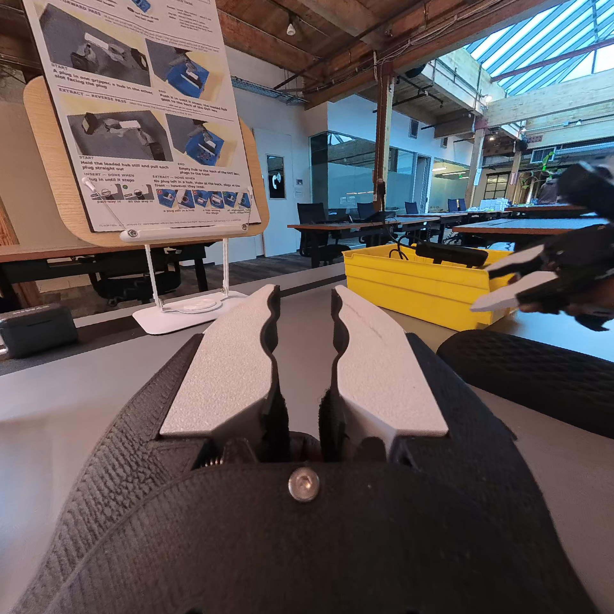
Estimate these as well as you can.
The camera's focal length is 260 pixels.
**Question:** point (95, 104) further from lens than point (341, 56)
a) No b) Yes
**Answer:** a

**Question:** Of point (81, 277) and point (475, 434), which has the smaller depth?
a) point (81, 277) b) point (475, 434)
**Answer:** b

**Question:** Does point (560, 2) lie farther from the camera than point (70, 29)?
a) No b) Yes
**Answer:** b

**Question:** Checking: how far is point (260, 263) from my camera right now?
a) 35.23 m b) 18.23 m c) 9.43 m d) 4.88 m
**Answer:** d

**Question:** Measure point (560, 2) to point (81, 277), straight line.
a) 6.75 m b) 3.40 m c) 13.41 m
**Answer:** a

